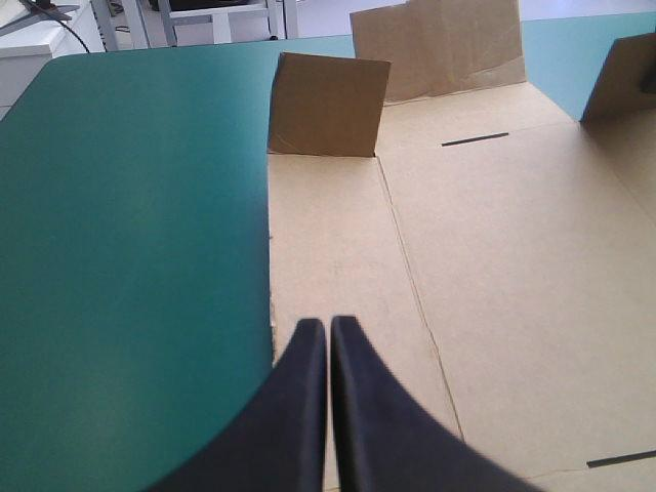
From this vantage point, how far off is the spot at pixel <133, 183>?
Answer:
Somewhere near 46.5cm.
Can you tell if the spot at pixel <223, 453> is closer to the camera than the spot at pixel <222, 299>?
Answer:
yes
how far away is the spot at pixel <365, 330> from the camera in this shot
Answer:
Looks like 32.6cm.
What's the camera depth reading for the spot at pixel <153, 351>?
Answer:
The camera is 32.4cm from the spot at pixel <153, 351>.
Quick one: depth of the spot at pixel <610, 336>?
Answer:
Approximately 31.7cm.
The spot at pixel <246, 356> — depth?
Answer:
It's about 31.7cm away.
